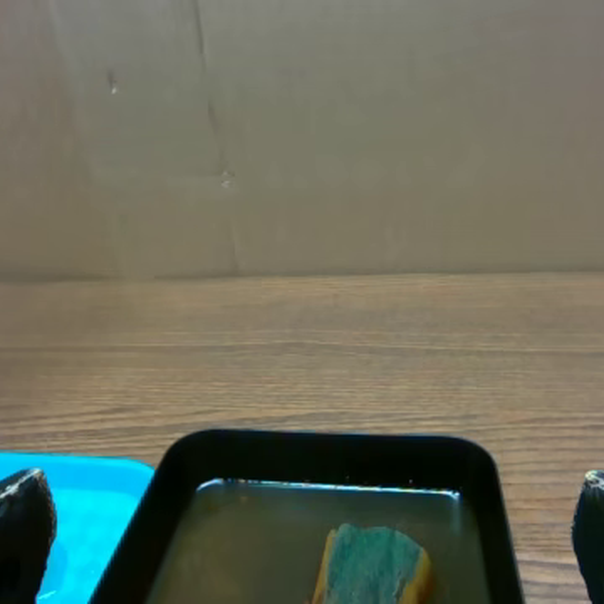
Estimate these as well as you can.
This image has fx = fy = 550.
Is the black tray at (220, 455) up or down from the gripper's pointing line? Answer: down
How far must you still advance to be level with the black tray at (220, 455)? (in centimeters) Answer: approx. 19.6 centimeters
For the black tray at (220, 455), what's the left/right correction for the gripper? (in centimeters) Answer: left 5.7 centimeters
